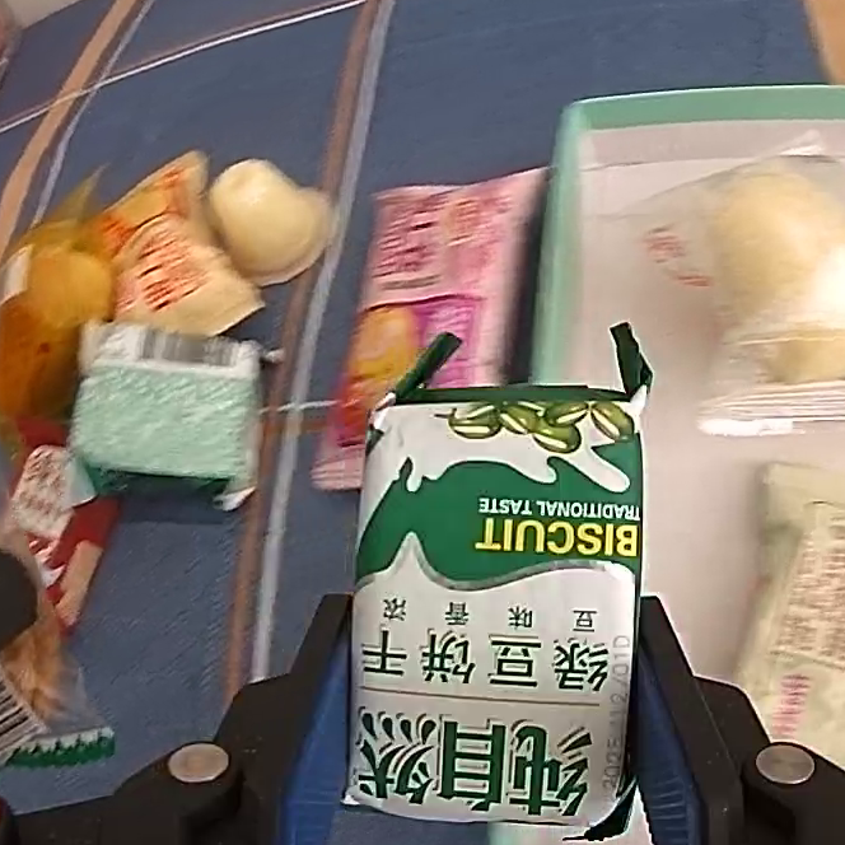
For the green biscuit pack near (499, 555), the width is 3.8 cm.
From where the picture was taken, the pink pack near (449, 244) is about 22.8 cm away.
